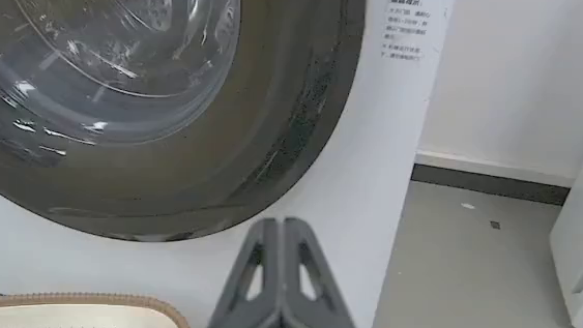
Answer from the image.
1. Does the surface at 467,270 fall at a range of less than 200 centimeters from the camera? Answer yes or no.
Yes.
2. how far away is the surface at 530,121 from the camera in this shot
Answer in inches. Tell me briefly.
The depth of the surface at 530,121 is 36.8 inches.
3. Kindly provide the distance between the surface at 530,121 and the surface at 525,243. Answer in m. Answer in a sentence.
The actual distance between the surface at 530,121 and the surface at 525,243 is close to 0.219 meters.
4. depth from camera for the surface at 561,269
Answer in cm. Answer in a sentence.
From the viewpoint of this photo, the surface at 561,269 is 81.4 centimeters away.
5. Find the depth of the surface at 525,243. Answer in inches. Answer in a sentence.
The z-distance from the camera to the surface at 525,243 is 35.9 inches.
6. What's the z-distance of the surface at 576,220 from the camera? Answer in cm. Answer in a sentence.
The z-distance from the camera to the surface at 576,220 is 79.5 centimeters.
